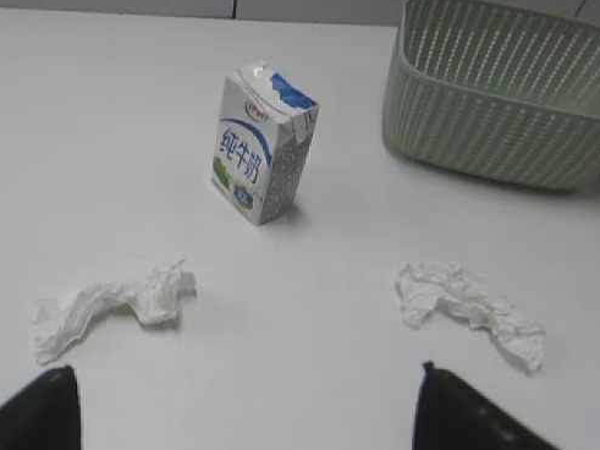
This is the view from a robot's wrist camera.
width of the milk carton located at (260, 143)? Approx. 7.0 cm.
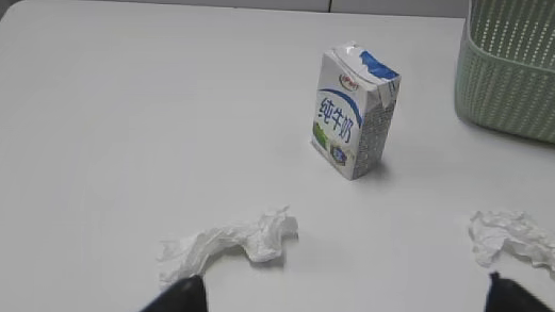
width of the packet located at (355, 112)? Approx. 7.1 cm.
